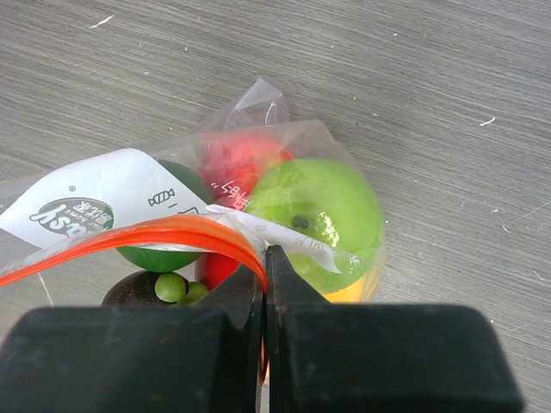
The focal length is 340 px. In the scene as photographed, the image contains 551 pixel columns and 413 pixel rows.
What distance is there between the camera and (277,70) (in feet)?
0.93

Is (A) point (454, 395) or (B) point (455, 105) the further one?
(B) point (455, 105)

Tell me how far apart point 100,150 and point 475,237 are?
1.127 feet

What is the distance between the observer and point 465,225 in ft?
0.92

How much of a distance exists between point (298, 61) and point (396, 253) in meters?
0.18

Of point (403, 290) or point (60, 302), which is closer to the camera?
point (403, 290)

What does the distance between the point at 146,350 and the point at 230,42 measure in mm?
300

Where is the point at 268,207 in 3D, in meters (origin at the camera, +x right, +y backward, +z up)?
(-0.001, -0.185, 0.001)

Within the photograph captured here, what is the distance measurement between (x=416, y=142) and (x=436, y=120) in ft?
0.07

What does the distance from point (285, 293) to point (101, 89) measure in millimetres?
302

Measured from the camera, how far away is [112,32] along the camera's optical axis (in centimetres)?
29.9

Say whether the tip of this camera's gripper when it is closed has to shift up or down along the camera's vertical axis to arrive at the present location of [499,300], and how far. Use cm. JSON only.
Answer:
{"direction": "down", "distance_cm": 5.9}

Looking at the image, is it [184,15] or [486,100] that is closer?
[486,100]

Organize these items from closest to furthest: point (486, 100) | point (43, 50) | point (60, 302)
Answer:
point (486, 100) → point (43, 50) → point (60, 302)

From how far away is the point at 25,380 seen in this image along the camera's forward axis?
30 millimetres

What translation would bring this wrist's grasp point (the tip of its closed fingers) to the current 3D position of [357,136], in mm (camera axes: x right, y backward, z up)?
(75, -134, 80)

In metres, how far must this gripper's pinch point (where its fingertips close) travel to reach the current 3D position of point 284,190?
0.05

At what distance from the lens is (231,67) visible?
11.39 inches

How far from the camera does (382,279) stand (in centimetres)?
29.7

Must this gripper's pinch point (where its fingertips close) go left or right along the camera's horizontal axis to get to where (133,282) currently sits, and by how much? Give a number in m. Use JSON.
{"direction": "left", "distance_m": 0.081}

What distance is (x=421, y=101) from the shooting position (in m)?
0.27

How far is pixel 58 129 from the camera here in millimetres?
319

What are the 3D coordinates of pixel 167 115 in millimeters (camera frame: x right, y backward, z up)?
(-93, -303, 85)

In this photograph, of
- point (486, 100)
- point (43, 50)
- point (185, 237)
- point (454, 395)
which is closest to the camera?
point (454, 395)

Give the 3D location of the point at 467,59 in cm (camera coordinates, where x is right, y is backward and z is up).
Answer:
(15.5, -26.4, 11.9)

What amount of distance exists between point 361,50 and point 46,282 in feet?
1.23

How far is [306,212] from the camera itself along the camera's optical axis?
188mm
